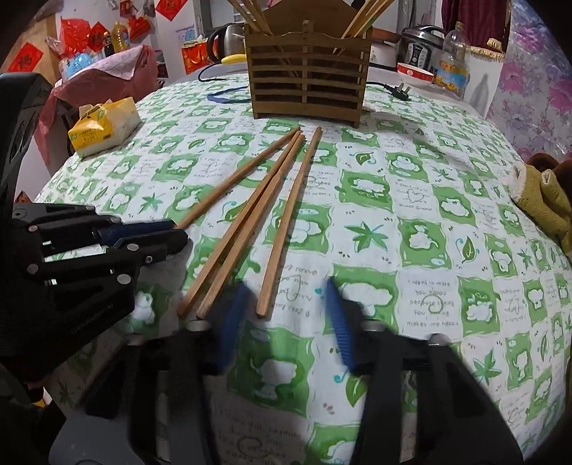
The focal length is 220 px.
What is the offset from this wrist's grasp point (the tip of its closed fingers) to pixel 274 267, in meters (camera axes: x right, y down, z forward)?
(-0.008, -0.013, 0.002)

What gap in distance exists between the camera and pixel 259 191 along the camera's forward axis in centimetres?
17.2

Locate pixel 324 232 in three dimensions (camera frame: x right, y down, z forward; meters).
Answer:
(0.026, 0.002, 0.149)

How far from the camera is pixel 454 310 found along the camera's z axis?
0.105 meters

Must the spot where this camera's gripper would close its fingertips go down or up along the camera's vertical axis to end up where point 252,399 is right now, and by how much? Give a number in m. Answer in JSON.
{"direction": "down", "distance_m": 0.049}

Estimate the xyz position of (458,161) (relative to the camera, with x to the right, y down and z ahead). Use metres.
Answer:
(0.218, -0.085, 0.206)

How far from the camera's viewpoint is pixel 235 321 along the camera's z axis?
8.7cm

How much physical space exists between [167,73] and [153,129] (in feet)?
8.537

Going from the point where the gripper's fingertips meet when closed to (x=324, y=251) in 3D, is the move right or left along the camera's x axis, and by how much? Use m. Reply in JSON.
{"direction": "right", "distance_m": 0.023}

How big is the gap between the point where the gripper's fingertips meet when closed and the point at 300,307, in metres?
0.015

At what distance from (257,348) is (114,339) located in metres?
0.098

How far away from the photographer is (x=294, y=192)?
0.557 feet

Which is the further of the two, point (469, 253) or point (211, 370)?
point (469, 253)

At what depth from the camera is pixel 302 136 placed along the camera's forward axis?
225 mm

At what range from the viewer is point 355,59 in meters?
0.182

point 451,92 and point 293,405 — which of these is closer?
point 293,405

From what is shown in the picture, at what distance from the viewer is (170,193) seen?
0.180 metres

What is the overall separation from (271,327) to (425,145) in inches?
10.56

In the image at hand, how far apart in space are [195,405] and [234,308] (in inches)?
2.10

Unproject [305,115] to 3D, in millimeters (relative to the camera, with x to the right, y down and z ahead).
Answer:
(25, -150, 264)

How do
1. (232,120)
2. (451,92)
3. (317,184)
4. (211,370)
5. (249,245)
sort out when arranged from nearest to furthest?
(211,370) < (249,245) < (317,184) < (232,120) < (451,92)

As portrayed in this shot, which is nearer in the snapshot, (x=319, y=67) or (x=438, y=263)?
(x=438, y=263)

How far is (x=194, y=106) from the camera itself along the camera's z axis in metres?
0.312

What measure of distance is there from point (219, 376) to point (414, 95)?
0.567m

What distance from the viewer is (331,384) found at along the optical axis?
89 millimetres

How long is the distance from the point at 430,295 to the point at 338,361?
0.234 feet

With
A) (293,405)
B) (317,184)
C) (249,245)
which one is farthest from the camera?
(317,184)
